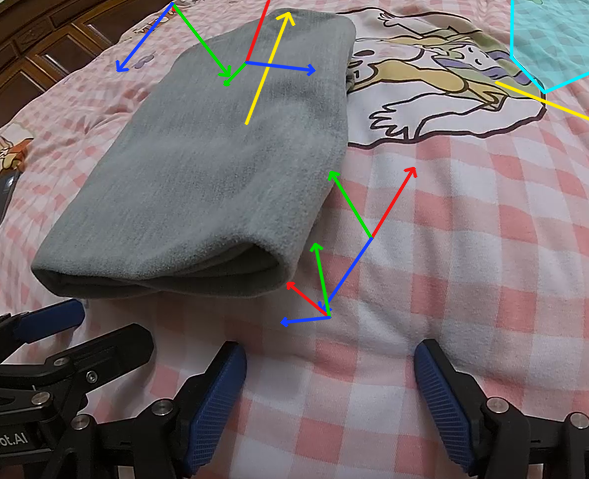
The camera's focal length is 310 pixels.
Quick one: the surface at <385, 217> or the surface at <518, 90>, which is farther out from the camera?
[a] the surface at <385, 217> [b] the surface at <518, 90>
[b] the surface at <518, 90>
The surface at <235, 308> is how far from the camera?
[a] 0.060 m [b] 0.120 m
[b] 0.120 m
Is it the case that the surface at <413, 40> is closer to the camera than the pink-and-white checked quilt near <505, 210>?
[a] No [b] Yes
[a] No
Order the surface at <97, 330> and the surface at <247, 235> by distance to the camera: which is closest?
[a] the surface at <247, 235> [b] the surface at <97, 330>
[a] the surface at <247, 235>
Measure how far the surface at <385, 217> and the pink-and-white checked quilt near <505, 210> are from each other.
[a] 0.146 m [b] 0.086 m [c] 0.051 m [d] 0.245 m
[c] 0.051 m
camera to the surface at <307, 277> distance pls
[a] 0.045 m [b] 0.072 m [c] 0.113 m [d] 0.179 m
[c] 0.113 m
